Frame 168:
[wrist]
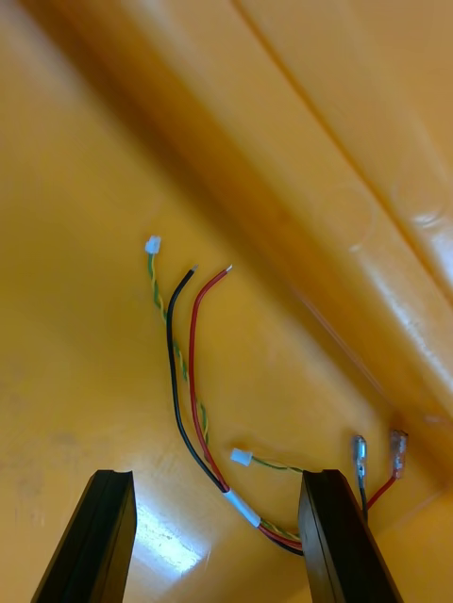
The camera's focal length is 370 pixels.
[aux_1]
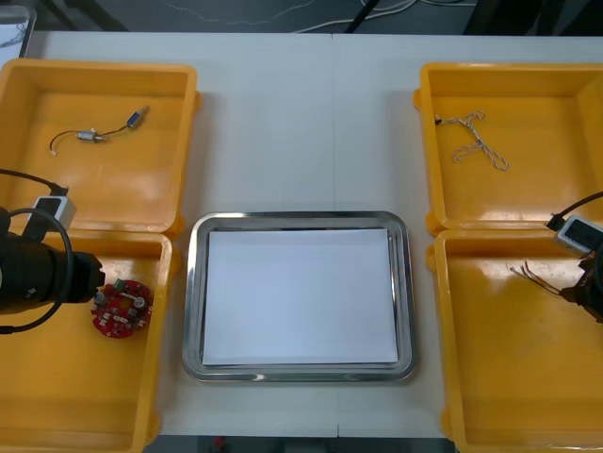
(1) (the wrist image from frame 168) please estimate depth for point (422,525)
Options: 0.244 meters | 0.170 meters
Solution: 0.170 meters
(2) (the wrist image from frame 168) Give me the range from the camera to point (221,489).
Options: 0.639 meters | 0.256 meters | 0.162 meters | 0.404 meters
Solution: 0.162 meters
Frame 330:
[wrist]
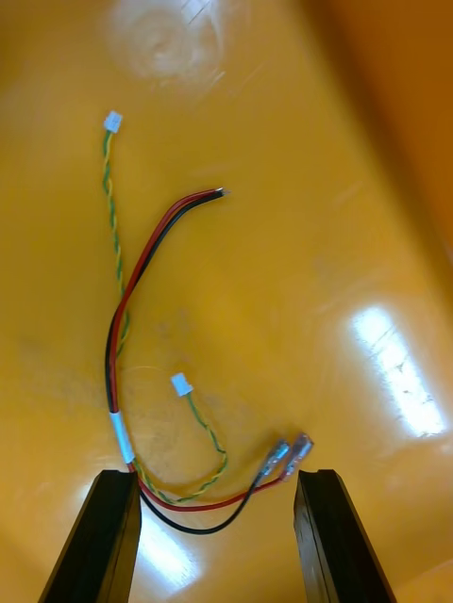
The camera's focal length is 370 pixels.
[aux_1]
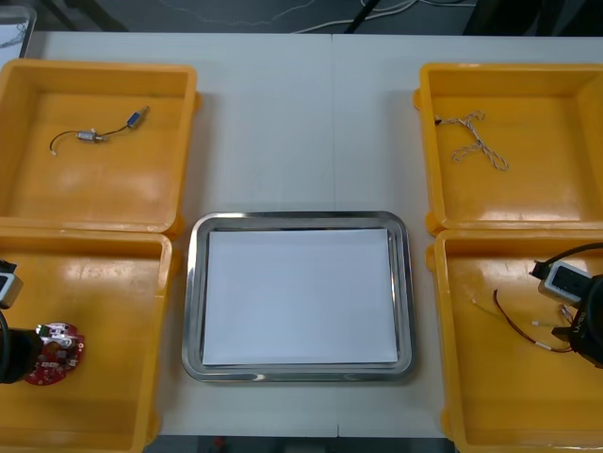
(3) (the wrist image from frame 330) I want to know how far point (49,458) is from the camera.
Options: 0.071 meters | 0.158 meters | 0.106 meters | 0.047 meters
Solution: 0.158 meters
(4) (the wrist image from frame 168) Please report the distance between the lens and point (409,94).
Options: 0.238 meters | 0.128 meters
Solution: 0.128 meters
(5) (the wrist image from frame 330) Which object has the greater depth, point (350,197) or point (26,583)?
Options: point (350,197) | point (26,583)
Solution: point (26,583)
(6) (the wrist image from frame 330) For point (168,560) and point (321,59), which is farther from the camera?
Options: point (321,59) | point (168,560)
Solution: point (168,560)
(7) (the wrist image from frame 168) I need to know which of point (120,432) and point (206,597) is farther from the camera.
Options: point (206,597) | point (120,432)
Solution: point (206,597)
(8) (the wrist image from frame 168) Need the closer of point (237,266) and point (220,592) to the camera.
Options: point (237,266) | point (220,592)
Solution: point (237,266)
